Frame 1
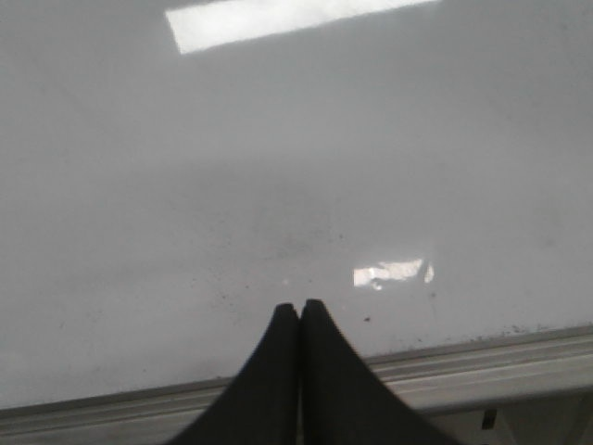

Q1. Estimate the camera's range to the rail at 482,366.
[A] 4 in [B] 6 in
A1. B

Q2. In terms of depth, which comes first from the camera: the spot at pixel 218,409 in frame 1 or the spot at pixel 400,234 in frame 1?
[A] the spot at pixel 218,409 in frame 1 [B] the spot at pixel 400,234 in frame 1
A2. A

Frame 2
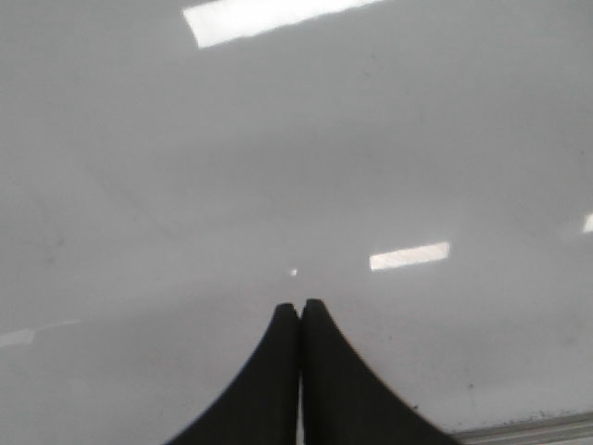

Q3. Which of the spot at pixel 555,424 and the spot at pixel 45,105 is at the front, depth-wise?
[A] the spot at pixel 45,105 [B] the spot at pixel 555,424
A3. B

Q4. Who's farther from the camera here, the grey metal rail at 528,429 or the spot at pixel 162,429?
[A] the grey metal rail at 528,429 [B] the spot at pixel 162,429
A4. B

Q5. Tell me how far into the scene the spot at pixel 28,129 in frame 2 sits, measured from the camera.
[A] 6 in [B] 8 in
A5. B

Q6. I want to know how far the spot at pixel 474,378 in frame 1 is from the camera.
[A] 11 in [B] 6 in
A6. B

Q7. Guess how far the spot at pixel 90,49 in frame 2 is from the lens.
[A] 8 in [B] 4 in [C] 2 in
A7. A

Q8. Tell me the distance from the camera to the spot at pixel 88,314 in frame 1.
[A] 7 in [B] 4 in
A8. A

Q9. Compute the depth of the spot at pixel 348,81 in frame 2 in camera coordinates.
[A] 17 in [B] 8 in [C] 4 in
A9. B

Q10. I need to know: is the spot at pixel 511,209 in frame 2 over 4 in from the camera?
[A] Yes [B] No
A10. A

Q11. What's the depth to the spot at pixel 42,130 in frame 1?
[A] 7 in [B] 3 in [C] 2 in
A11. A

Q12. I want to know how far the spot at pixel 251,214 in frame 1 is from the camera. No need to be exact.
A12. 7 in.

